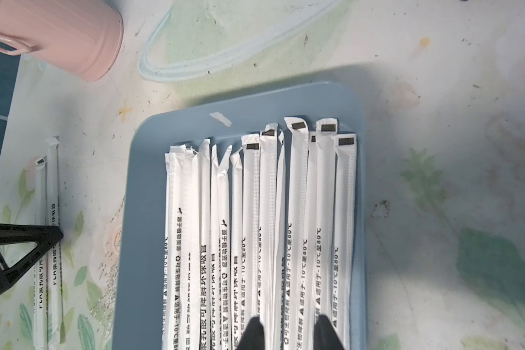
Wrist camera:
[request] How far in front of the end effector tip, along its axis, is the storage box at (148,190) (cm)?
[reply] 12.6 centimeters
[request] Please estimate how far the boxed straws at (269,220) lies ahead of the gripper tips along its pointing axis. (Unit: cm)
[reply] 9.1 centimeters
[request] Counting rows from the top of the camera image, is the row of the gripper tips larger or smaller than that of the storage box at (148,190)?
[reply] larger
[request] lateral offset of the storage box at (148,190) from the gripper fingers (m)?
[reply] left by 0.115 meters
